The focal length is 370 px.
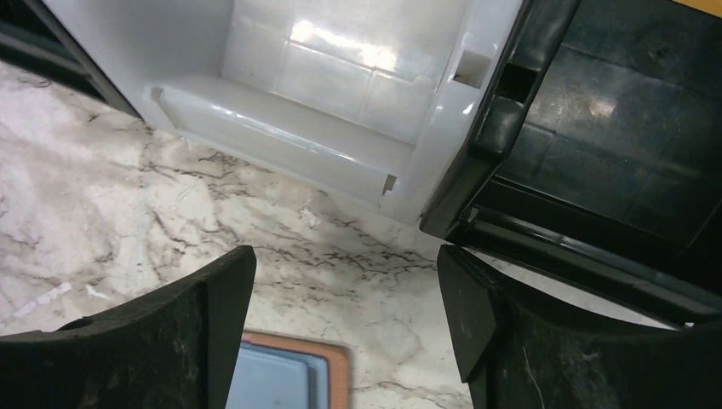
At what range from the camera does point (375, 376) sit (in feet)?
0.672

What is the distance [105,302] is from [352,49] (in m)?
0.218

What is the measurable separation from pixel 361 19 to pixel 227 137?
0.075 metres

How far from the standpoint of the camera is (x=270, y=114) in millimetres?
140

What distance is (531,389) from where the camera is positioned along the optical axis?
0.235ft

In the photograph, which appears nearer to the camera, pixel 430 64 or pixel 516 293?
pixel 516 293

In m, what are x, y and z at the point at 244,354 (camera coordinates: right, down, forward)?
(-0.068, 0.085, 0.211)

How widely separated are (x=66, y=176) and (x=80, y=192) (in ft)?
0.038

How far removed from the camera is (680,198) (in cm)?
14.8

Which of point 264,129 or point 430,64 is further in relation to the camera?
point 430,64

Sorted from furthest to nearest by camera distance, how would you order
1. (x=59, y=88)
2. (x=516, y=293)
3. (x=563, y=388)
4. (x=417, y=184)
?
(x=59, y=88), (x=417, y=184), (x=516, y=293), (x=563, y=388)

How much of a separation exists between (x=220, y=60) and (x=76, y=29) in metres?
0.066

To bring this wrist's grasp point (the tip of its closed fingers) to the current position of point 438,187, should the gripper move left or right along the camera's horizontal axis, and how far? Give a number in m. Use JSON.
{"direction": "right", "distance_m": 0.031}

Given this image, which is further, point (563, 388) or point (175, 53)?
point (175, 53)

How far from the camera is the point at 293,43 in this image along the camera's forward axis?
164mm

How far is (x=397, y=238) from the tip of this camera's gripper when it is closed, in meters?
0.039

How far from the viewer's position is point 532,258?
5.14 inches

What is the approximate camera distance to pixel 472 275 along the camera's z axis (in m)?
0.109

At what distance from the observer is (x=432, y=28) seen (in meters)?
0.150

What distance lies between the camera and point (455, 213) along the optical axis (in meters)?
0.120

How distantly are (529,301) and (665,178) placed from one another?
0.358ft

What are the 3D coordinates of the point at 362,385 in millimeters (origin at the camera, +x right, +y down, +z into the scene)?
(-1, 101, 208)

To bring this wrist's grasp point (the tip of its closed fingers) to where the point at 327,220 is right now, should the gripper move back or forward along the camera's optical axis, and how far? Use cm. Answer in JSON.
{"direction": "forward", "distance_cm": 3.6}

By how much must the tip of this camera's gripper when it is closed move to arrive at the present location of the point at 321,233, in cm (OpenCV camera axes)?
(-1.5, -0.5, 3.9)

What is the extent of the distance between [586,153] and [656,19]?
5.3cm

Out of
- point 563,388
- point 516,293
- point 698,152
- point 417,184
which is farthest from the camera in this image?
point 698,152

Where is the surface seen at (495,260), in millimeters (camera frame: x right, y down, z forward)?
(62, 25, 173)
